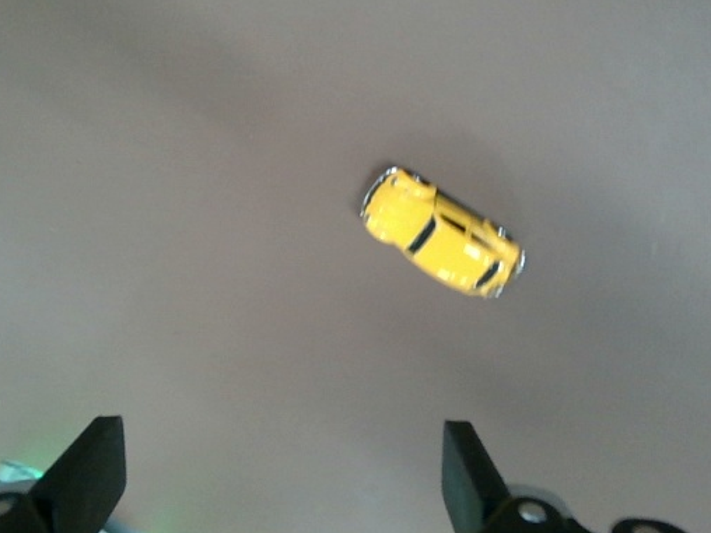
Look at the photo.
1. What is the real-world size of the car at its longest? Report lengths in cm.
11.0 cm
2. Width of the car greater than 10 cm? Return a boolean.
False
